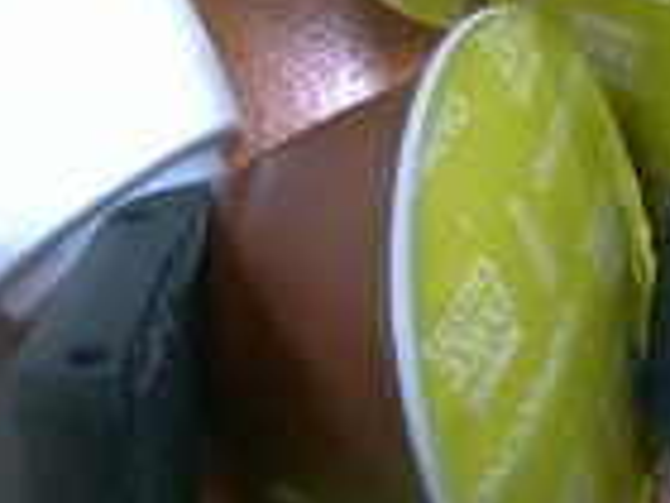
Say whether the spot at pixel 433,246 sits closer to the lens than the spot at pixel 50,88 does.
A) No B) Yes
B) Yes
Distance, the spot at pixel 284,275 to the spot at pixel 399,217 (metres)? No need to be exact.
0.01 meters
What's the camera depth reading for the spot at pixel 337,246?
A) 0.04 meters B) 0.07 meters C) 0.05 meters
B) 0.07 meters
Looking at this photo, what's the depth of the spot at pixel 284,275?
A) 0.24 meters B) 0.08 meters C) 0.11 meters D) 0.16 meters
B) 0.08 meters
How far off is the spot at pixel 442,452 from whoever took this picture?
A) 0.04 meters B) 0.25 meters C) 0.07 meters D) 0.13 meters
C) 0.07 meters
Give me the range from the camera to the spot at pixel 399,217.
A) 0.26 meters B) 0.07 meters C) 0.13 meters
B) 0.07 meters
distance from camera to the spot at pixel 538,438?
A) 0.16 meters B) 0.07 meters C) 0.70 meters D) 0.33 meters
B) 0.07 meters
